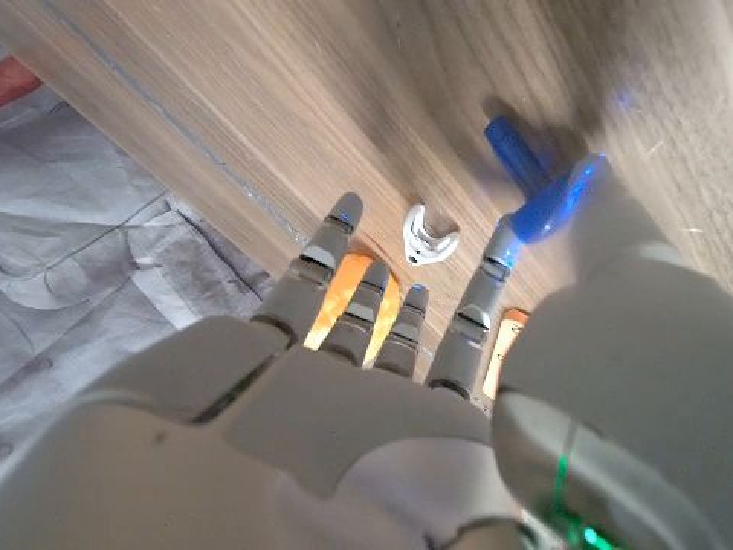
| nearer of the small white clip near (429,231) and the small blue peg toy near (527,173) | small blue peg toy |
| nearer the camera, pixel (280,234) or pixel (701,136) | pixel (701,136) |
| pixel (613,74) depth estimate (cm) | 10.5 |
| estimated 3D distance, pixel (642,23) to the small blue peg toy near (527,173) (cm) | 5.4 |
